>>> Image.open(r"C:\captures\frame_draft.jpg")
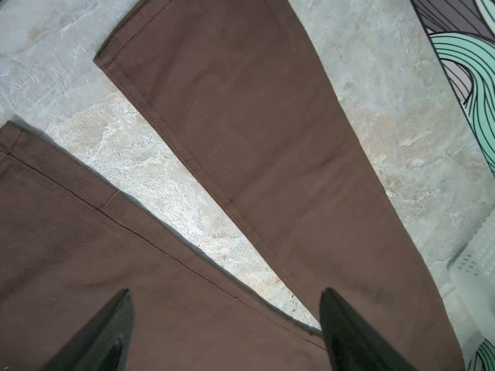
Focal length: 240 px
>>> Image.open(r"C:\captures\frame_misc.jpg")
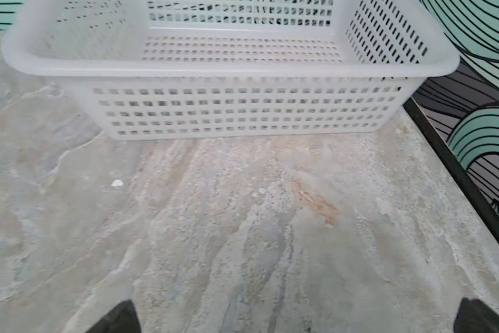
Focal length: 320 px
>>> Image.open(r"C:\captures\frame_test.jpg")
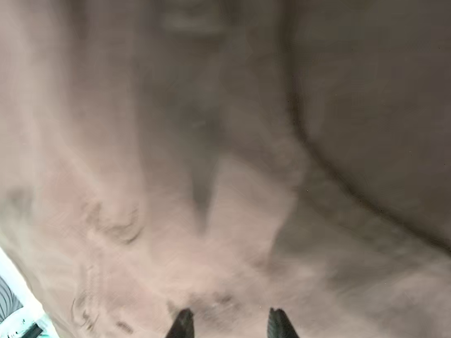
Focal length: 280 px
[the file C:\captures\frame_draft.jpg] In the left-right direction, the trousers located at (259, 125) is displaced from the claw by 4.7 cm to the right.
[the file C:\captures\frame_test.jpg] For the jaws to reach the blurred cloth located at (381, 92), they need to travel 3.5 cm to the right, 7.3 cm up and 0.0 cm forward.
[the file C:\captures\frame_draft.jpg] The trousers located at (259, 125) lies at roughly 31.9 cm from the camera.
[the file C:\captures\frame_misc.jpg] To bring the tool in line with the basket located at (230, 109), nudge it left.
